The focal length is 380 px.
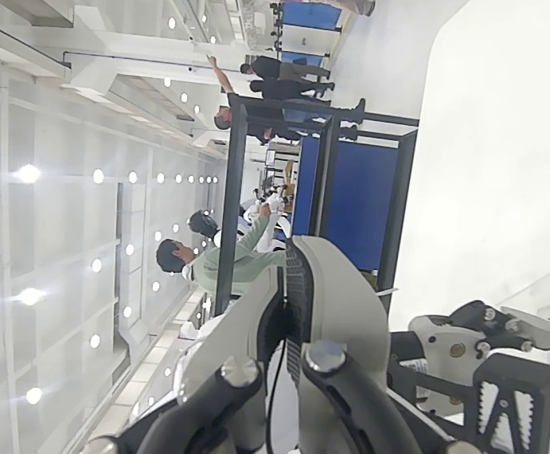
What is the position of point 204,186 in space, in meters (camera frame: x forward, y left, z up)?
(7.091, 1.205, 0.744)

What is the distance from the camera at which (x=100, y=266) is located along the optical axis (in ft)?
19.253

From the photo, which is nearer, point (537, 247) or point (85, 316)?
point (537, 247)

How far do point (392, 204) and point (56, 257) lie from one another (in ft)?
15.524

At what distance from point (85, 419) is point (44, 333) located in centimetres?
162.7

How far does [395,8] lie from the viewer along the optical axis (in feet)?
11.508

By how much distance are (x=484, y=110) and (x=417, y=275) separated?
0.897ft

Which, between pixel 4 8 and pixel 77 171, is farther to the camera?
pixel 77 171

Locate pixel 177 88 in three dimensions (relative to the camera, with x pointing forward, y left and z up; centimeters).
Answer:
(675.9, 161.5, 239.9)

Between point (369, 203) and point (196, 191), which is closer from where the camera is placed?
point (369, 203)

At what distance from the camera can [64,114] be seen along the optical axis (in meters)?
5.150

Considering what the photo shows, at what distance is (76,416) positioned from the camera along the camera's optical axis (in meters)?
5.235

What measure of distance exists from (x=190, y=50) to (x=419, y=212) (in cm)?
518.1

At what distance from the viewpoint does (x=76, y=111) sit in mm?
5363

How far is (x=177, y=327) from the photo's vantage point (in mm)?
6638

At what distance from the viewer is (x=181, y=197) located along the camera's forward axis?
6.996 metres

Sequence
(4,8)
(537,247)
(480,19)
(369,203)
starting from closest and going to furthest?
(537,247)
(480,19)
(369,203)
(4,8)

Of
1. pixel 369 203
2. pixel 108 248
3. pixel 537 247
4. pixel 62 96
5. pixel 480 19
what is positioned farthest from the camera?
pixel 108 248

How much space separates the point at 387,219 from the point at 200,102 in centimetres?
587.9

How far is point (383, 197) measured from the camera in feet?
5.906

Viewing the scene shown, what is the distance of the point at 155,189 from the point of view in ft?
22.639

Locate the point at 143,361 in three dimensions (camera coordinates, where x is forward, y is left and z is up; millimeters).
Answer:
(6337, 2192, -2294)

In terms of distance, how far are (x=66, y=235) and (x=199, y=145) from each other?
9.484ft
